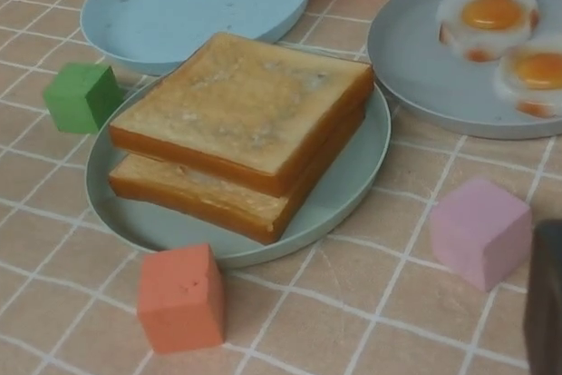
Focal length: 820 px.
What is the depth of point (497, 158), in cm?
47.8
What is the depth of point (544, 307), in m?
0.097
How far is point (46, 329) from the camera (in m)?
0.440
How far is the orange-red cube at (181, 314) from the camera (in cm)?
40.2
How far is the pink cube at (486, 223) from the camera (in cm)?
41.0
